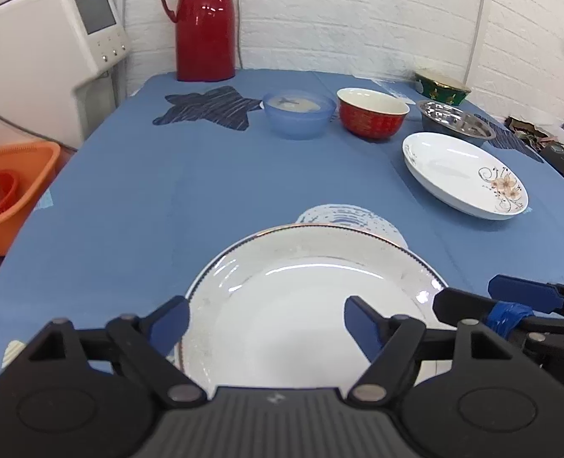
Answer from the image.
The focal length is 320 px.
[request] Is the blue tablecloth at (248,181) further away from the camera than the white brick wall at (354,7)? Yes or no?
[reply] no
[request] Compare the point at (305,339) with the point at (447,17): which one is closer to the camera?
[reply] the point at (305,339)
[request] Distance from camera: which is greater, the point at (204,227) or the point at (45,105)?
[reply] the point at (45,105)
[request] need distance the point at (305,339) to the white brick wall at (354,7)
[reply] 78.8 centimetres
